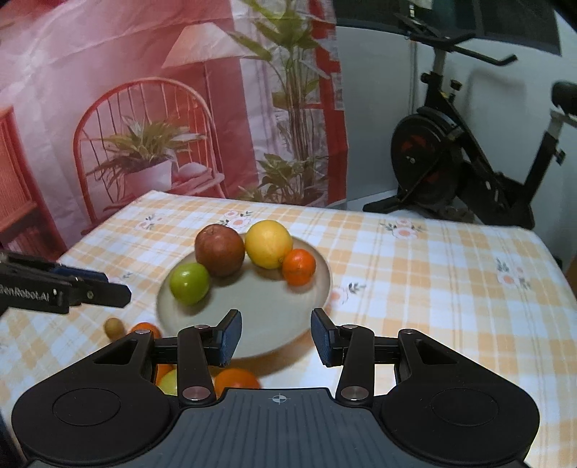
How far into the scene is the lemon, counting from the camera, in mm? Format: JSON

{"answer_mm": 305}

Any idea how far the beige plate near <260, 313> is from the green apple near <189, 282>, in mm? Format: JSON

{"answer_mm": 83}

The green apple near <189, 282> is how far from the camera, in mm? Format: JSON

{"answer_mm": 278}

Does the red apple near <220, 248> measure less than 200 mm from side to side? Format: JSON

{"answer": true}

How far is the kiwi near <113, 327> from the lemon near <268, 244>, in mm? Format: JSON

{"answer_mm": 204}

